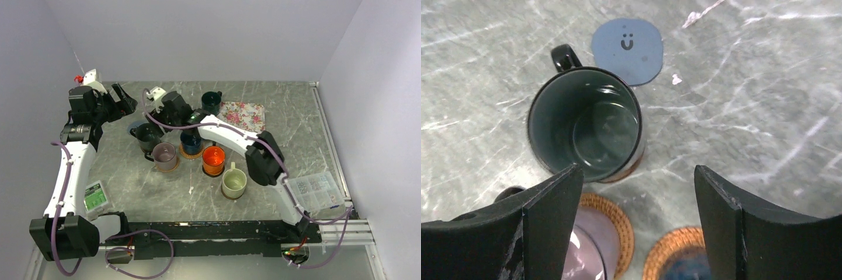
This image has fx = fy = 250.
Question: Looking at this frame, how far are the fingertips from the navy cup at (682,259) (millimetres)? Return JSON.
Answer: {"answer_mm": 127}

